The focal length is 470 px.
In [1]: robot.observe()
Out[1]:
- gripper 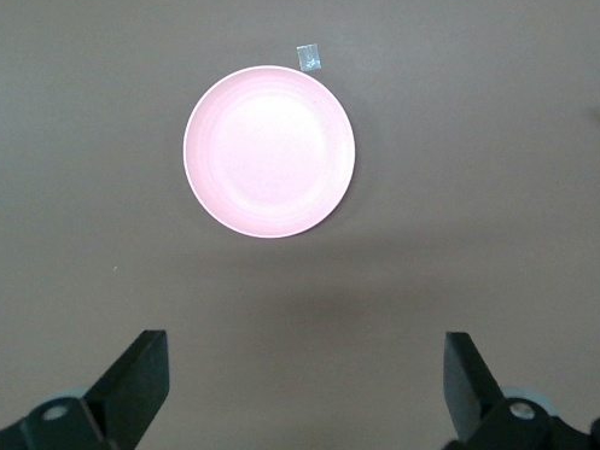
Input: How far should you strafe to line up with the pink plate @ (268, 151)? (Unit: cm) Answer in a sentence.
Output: The left-right offset of the pink plate @ (268, 151) with respect to the end effector is 7.1 cm left.
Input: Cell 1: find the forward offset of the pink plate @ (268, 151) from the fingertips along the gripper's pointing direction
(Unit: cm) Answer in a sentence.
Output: Ignoring sideways offset, the pink plate @ (268, 151) is ahead of the fingertips along the gripper's axis by 39.5 cm.
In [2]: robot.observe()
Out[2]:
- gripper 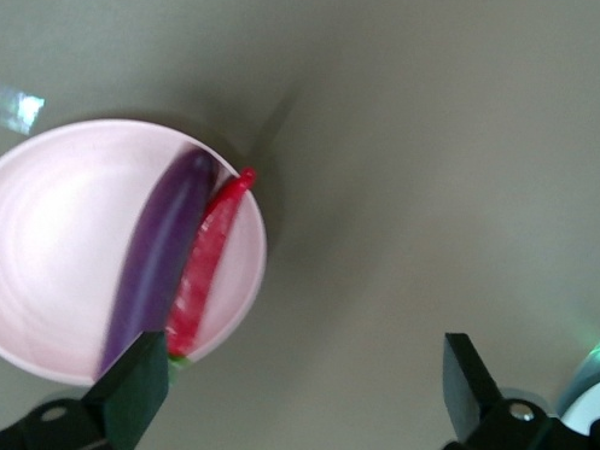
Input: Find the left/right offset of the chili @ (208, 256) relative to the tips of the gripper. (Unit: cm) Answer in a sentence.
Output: Compared with the fingertips, the chili @ (208, 256) sits off to the side by 8.5 cm left.
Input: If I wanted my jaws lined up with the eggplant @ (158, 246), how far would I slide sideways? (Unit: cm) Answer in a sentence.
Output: The horizontal offset in the image from the tool tip to the eggplant @ (158, 246) is 11.0 cm left.
